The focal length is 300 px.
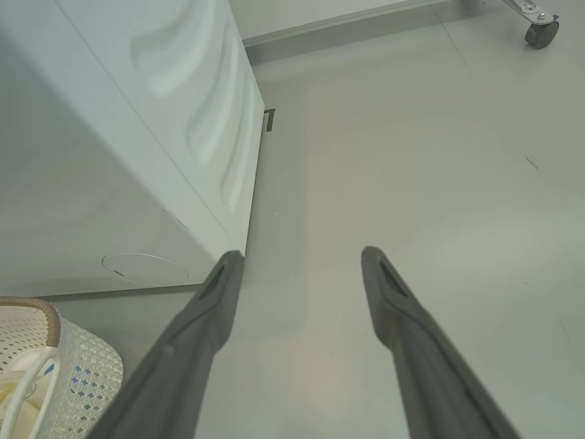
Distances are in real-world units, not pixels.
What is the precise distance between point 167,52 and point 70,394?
39.5 cm

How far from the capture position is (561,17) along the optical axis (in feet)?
2.180

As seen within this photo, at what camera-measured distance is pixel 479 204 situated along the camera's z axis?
450mm

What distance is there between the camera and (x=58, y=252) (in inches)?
14.84

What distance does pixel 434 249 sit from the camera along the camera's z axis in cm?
42.5

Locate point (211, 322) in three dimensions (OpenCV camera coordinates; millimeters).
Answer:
(-21, 27, 80)

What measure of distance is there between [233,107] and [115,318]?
0.396 metres

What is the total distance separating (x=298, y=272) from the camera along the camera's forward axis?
1.495ft

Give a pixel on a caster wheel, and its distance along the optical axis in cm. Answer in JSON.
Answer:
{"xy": [541, 33], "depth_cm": 59.0}

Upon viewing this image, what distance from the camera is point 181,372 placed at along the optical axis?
65mm

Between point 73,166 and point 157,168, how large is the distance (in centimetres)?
6.7

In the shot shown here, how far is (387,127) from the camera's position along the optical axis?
1.934 feet

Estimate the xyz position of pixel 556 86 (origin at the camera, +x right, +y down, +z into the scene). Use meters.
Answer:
(0.516, -0.261, 0.545)

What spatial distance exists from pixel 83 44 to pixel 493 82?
0.702 metres

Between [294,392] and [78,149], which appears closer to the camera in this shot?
[78,149]

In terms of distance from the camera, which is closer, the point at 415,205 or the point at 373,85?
the point at 415,205

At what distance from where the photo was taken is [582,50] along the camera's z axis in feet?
1.916

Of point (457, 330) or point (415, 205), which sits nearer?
point (457, 330)
